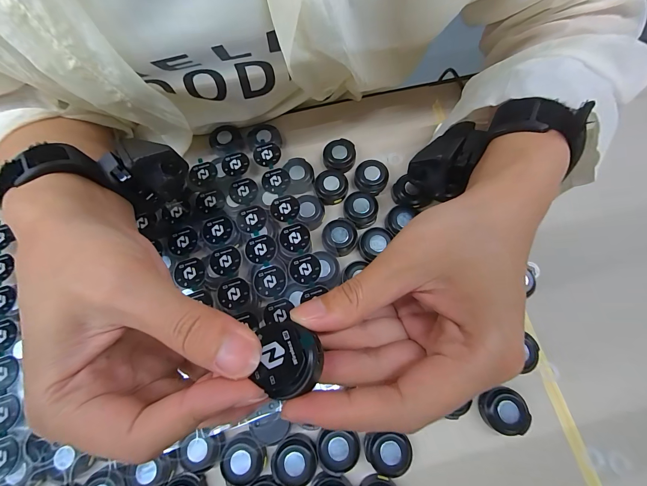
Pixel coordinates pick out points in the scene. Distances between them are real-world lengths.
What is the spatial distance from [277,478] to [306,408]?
0.129 metres

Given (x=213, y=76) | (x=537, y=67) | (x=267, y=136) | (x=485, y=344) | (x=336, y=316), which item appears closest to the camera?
(x=485, y=344)

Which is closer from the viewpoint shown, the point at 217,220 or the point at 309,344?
the point at 309,344

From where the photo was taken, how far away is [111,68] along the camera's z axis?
16.3 centimetres

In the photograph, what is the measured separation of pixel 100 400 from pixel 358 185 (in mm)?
218

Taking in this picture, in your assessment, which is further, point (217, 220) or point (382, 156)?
point (382, 156)

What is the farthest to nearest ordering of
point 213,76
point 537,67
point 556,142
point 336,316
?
point 213,76 → point 537,67 → point 556,142 → point 336,316

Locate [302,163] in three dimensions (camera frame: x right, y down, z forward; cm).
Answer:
(-1.9, -7.0, 25.9)

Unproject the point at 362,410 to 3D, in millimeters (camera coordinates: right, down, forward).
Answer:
(14, 60, 105)

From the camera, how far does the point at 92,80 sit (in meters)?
0.170

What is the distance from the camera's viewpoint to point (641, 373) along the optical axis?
442 millimetres

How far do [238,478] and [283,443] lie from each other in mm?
35

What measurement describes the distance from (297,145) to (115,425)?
239 millimetres

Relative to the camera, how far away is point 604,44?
17.9 cm

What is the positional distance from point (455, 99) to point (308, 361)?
285mm

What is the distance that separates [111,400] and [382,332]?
0.112 metres

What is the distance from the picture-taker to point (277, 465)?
195 millimetres

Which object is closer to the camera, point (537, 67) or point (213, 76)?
point (537, 67)

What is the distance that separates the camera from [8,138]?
19.0 centimetres

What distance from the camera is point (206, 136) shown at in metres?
0.269

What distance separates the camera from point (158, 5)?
6.03 inches

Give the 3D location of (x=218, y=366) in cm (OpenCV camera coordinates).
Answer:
(-3.9, 4.5, 10.7)

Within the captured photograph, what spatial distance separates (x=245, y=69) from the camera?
0.224 metres
